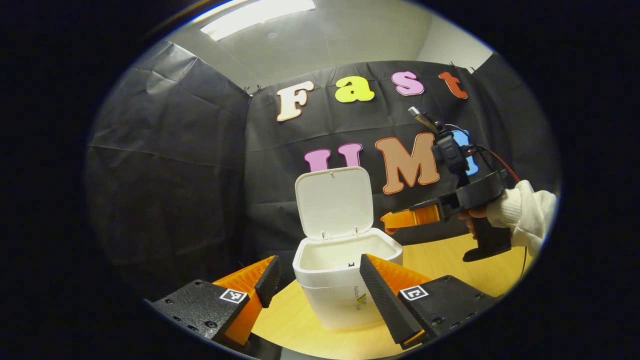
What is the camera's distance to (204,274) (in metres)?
0.435

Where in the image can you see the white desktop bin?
(340,295)

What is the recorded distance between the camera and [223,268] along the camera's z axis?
1.807 ft

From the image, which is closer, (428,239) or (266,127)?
(428,239)

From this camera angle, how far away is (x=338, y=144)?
75.4 cm

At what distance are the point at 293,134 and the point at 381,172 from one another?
1.697 ft

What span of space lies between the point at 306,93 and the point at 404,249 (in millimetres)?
1128

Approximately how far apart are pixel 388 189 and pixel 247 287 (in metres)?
0.719

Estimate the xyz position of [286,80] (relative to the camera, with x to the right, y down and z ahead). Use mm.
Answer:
(-246, -843, 920)

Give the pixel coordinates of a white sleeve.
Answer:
(523, 210)

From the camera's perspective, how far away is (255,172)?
2.953 feet

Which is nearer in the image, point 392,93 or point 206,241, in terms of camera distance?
point 206,241

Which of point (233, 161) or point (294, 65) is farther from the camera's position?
point (294, 65)

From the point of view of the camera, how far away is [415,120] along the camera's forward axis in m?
0.637

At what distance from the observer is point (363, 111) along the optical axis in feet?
2.401

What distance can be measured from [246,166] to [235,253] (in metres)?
0.592

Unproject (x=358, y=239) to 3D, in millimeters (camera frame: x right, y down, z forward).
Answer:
(97, 166, 367)

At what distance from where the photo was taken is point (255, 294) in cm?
7.3

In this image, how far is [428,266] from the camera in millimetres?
418
